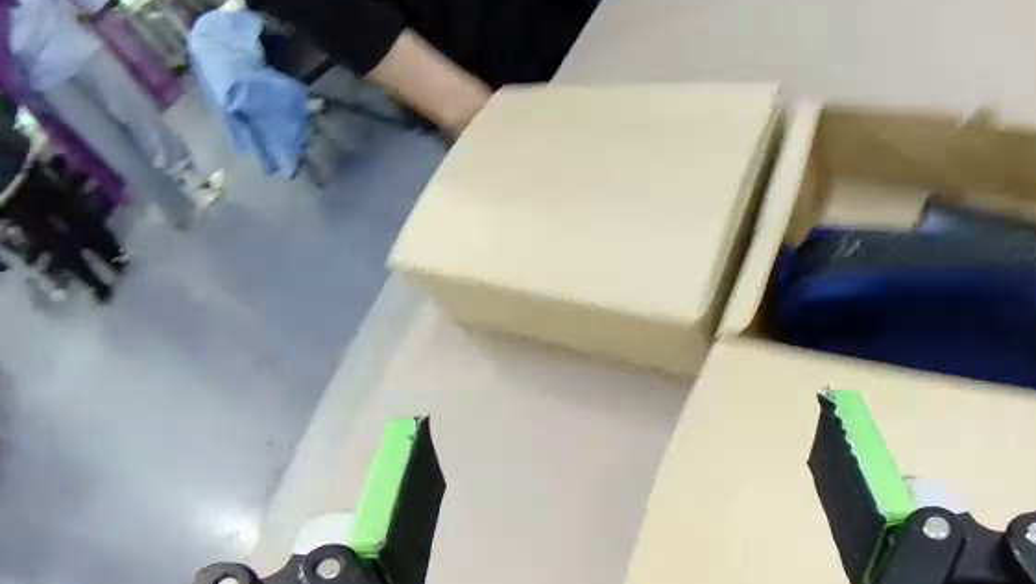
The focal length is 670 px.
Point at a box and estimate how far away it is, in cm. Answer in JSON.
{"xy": [584, 215], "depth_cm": 41.3}
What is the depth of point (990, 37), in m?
0.494
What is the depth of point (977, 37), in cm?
50.0
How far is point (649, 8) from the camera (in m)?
0.691
